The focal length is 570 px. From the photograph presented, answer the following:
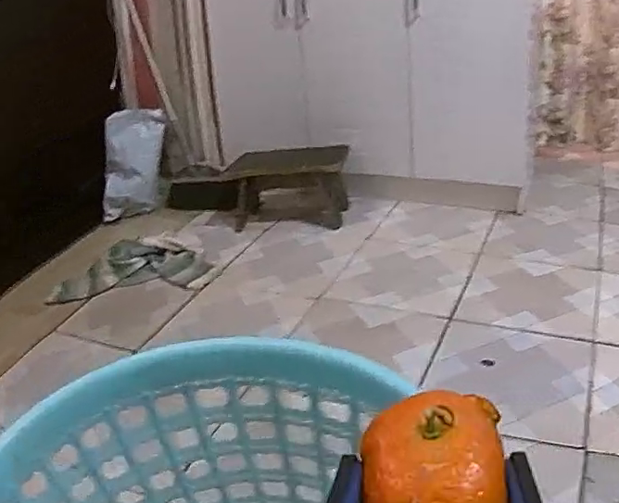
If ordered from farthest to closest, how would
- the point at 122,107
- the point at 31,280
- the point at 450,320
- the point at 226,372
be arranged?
the point at 122,107 > the point at 31,280 > the point at 450,320 > the point at 226,372

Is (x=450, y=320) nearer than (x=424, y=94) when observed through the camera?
Yes

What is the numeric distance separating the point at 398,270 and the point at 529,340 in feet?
1.293

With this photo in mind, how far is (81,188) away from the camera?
5.822ft

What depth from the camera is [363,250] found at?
1.467m

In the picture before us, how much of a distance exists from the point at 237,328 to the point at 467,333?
48.7 cm

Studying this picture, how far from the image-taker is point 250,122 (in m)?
1.817

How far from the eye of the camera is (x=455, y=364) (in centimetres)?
102.5

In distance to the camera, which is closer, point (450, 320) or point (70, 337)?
point (450, 320)

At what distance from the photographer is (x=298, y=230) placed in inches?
63.74

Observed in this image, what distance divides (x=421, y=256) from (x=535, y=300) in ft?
1.085

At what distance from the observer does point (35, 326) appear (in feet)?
4.435

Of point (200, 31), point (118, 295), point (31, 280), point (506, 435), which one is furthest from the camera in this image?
point (200, 31)

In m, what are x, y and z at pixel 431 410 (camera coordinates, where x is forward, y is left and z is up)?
(0.114, -0.025, -0.033)

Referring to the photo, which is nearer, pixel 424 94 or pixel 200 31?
pixel 424 94

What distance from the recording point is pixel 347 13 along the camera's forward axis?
1.519 m

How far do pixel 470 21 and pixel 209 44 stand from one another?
0.818 meters

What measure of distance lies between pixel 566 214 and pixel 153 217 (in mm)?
1300

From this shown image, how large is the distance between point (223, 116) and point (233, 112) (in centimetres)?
4.1

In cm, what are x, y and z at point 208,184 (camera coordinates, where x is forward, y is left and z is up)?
(181.1, 32.5, 21.5)

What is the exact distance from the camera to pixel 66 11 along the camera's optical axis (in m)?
1.572

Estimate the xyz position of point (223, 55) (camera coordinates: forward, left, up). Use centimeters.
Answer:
(174.4, 29.1, 62.4)

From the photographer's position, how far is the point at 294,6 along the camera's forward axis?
1575mm
